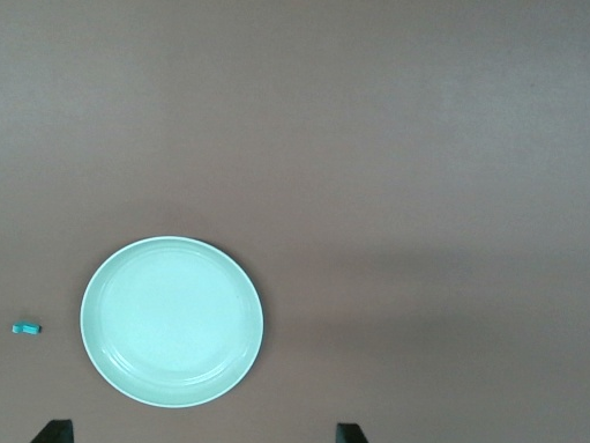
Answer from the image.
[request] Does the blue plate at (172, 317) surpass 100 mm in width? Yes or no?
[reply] yes
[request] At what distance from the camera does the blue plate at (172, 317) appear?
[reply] around 0.504 m
